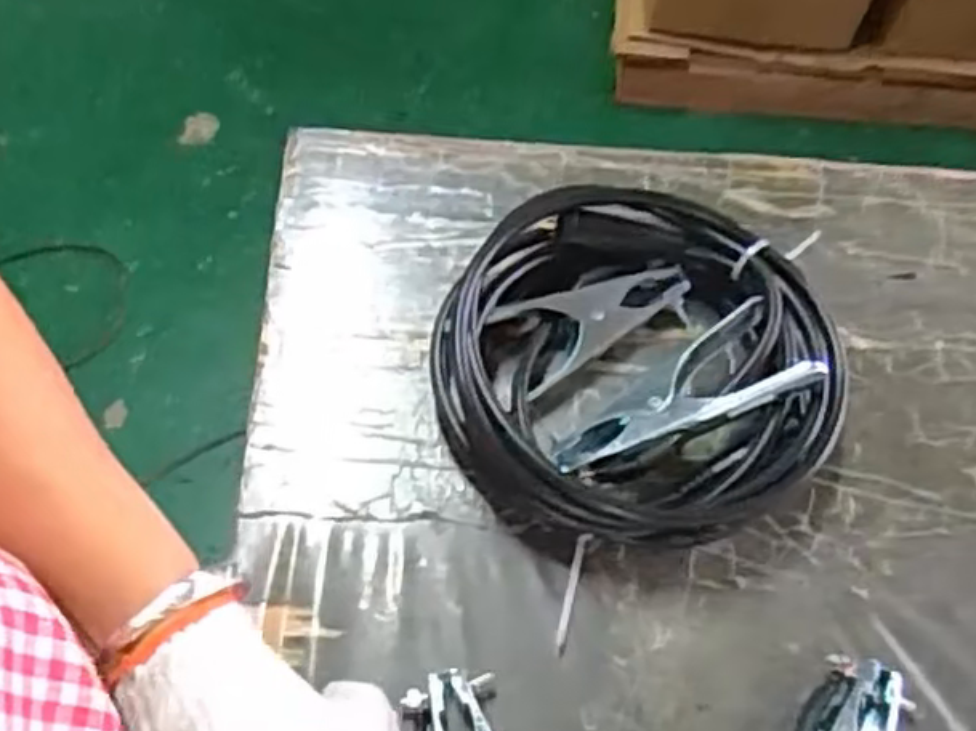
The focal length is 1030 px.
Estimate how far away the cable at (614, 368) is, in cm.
53.4
